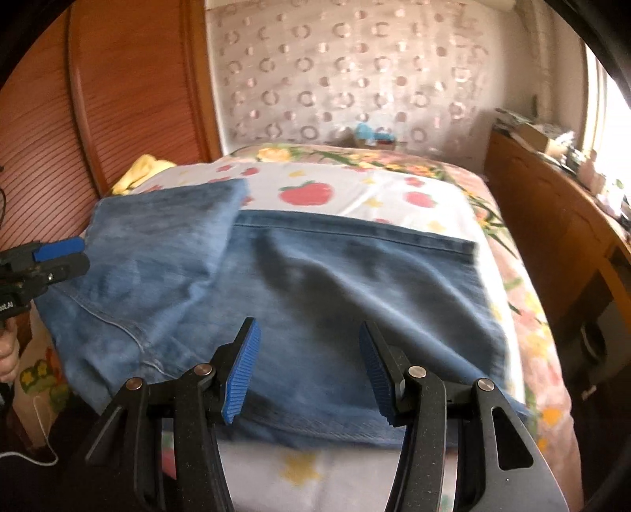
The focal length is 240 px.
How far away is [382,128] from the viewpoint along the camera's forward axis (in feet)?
5.589

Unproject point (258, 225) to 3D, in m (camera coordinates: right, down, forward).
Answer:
(-0.056, -0.040, 0.265)

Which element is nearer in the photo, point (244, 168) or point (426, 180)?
point (426, 180)

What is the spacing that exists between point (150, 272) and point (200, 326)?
78mm

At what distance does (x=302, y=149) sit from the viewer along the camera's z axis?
132.0 centimetres

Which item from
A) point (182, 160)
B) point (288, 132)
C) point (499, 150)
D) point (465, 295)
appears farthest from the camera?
point (288, 132)

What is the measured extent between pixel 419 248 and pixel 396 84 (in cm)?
188.7

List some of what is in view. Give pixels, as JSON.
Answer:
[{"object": "wooden headboard", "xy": [130, 91]}]

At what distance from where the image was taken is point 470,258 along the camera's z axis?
21.0cm

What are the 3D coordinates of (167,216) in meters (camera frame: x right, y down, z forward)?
(-0.160, -0.051, 0.241)

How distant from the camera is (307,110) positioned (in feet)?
5.719

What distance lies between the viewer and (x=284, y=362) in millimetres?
156

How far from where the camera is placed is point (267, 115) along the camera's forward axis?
1.843 m

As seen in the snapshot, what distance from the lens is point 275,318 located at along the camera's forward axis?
0.596 feet

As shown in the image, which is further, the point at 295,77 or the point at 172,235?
the point at 295,77

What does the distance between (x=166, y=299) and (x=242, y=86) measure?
2.219 metres

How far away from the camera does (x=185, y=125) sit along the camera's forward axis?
1015 mm

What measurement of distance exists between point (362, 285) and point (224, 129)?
94.14 inches
